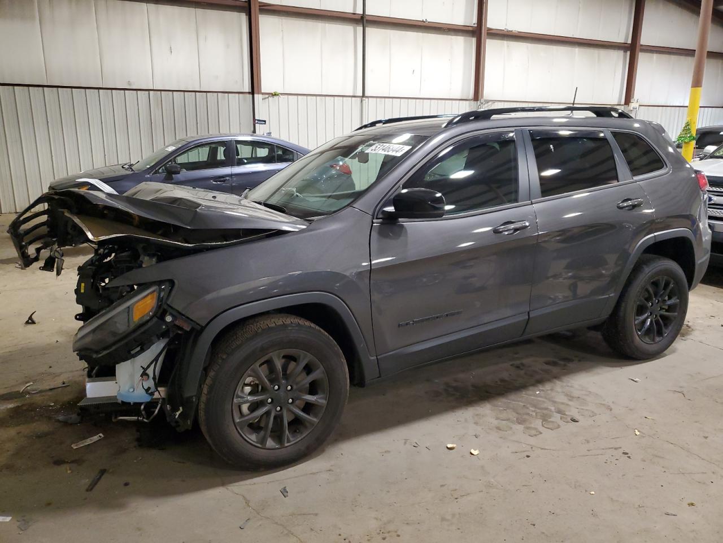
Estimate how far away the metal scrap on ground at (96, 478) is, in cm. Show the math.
Edges: (104, 468), (87, 492)
Actual size ≈ 14.3 cm
Size in pixels = √((104 - 87)² + (492 - 468)²) = 29 px
Focal length ≈ 550 px
Distance from the camera = focal length × actual size / size in pixels = 550 × 14.3 / 29 = 271.2 cm
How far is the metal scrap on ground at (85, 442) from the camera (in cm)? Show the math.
Edges: (71, 448), (103, 435)
Actual size ≈ 18.6 cm
Size in pixels = √((103 - 71)² + (448 - 435)²) = 35 px
Distance from the camera = focal length × actual size / size in pixels = 550 × 18.6 / 35 = 292.3 cm
